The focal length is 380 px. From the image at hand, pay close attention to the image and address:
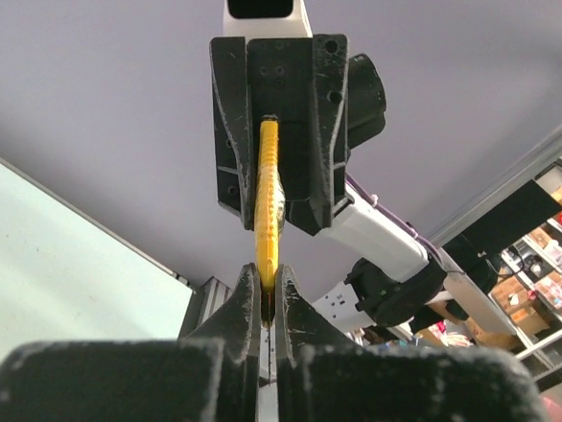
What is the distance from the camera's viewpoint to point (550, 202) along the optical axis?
0.931 meters

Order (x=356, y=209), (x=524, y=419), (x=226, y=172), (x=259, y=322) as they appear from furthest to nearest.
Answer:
(x=356, y=209), (x=226, y=172), (x=259, y=322), (x=524, y=419)

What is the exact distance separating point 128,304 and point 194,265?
0.223 metres

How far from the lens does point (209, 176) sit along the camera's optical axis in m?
0.789

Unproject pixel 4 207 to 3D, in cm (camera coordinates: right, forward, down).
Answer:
(-47.8, 63.2, -0.6)

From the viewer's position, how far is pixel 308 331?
0.264ft

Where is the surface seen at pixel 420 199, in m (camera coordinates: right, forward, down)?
(0.299, 0.810, -0.025)

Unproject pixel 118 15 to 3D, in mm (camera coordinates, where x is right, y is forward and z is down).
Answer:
(-284, 650, -341)

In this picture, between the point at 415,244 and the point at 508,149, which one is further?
the point at 508,149

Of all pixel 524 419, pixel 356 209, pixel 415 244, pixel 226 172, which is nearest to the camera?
pixel 524 419

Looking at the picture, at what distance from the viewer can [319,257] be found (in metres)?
0.878

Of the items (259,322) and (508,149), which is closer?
(259,322)

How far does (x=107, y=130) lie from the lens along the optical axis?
2.417 ft

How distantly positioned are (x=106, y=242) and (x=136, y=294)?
131mm

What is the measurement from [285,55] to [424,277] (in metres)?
0.355

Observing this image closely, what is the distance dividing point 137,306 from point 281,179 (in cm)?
55.2

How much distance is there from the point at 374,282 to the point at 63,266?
0.520m

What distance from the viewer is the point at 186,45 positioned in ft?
2.215

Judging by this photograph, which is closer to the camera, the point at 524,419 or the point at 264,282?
the point at 524,419

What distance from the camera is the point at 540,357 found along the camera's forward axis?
342.0 centimetres

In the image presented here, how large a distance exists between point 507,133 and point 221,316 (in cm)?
82.7

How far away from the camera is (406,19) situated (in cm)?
64.7

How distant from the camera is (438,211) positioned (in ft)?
2.709
